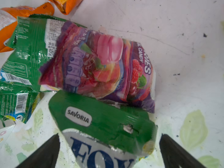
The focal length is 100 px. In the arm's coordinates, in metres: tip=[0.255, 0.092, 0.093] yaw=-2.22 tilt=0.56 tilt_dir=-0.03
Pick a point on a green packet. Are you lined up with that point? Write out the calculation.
Green packet: at (29, 47)
Where the gripper would land: (108, 140)
Error right in the picture ≈ -0.104 m
Error up in the picture ≈ 0.089 m
Picture right, in the arm's axes = (cos(yaw), sin(yaw)) = (cos(-2.22), sin(-2.22)) = (-0.605, -0.797)
Picture up, in the arm's axes = (-sin(yaw), cos(yaw)) = (0.797, -0.605)
Move = error right · picture right + error up · picture up = -0.104 · (-0.605, -0.797) + 0.089 · (0.797, -0.605) = (0.134, 0.029) m
New position = tip + move = (0.255, 0.092) + (0.134, 0.029) = (0.389, 0.121) m
Length of the move = √(0.134² + 0.029²) = 0.137 m
Lined up (within 0.02 m)? 0.137 ≥ 0.02, so no
